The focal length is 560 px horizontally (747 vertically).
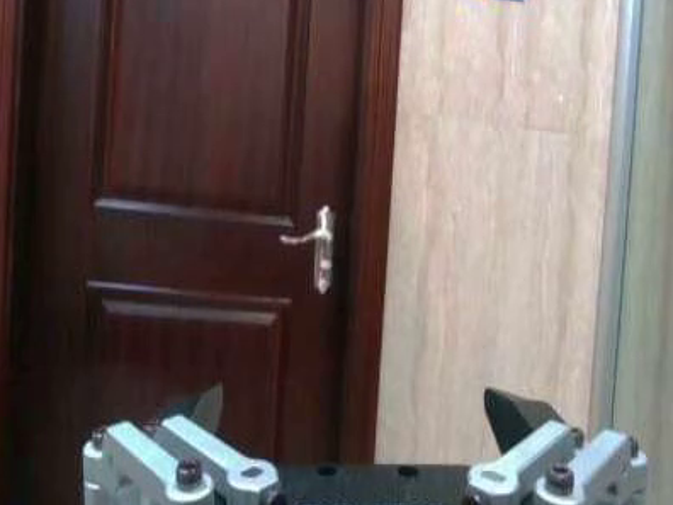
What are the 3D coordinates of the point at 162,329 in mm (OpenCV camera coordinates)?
(-385, 125, 1222)

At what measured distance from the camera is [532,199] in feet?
4.049

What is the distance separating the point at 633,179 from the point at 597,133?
10.8 cm

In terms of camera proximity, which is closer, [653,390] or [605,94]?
[653,390]

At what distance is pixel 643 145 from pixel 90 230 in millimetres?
1203

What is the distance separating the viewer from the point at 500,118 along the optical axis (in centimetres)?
121.4

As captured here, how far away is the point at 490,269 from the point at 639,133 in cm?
39.1

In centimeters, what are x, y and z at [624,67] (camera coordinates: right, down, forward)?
(64.2, -31.1, 122.9)

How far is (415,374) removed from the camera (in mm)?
1211

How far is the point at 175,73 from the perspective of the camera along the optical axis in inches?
47.31

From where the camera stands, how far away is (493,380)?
1.238 metres

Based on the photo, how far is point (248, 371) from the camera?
4.116 ft

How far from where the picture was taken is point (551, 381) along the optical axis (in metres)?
1.261

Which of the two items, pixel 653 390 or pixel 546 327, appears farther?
pixel 546 327

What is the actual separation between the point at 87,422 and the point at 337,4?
2.918 feet

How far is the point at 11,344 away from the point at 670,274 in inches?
51.85

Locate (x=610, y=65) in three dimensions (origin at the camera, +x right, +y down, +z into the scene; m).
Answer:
(0.621, -0.319, 1.247)

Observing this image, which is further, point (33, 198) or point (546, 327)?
point (546, 327)

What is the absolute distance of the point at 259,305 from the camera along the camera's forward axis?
125.0 cm

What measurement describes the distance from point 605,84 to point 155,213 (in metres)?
1.031

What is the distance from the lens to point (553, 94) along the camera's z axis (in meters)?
1.230
